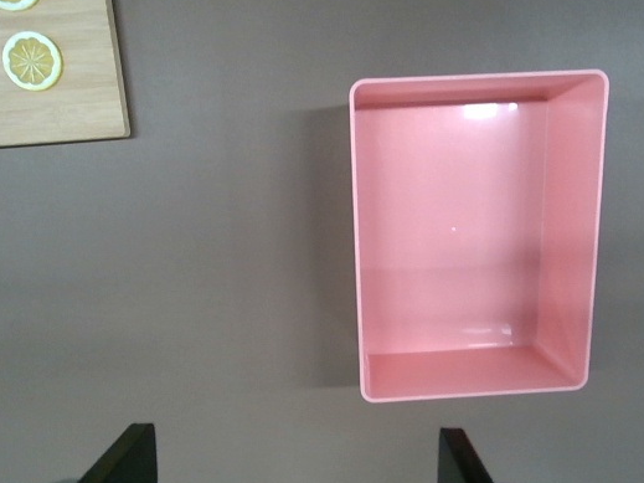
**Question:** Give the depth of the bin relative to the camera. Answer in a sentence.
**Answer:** The range from the camera to the bin is 50.1 cm.

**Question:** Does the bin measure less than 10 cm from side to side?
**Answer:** no

